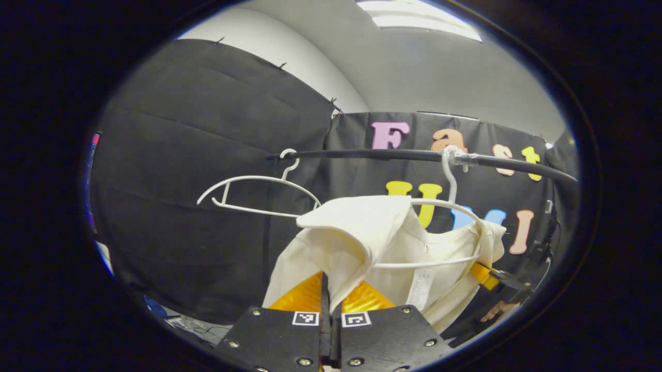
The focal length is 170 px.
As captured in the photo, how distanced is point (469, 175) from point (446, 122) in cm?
43.4

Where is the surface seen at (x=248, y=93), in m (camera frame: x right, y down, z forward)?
(-0.498, -0.656, 0.752)

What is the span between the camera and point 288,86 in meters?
0.988

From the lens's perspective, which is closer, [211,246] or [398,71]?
[211,246]

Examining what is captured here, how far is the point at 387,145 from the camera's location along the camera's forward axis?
1032 mm

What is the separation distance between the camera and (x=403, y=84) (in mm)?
1794

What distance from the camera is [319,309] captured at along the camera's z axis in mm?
74

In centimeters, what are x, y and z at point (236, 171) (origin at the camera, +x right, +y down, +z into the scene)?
(-49.6, -10.5, 76.7)

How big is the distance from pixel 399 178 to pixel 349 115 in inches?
30.84

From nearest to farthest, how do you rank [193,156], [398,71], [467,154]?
[467,154], [193,156], [398,71]

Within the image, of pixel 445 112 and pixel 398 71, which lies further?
pixel 445 112

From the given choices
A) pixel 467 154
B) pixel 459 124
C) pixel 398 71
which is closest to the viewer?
pixel 467 154

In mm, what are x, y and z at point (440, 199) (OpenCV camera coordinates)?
(570, 61, 716)

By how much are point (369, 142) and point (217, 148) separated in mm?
967

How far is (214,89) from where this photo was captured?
563 mm

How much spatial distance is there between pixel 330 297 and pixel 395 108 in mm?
3071

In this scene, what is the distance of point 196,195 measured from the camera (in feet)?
1.934

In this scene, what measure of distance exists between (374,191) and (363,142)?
17.27 inches

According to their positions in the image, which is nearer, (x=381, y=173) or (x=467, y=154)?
(x=467, y=154)

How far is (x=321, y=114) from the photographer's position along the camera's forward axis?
1.284 metres

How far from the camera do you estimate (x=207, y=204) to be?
0.641m

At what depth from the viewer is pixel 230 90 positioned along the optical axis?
0.653 m

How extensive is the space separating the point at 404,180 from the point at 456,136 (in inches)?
18.74
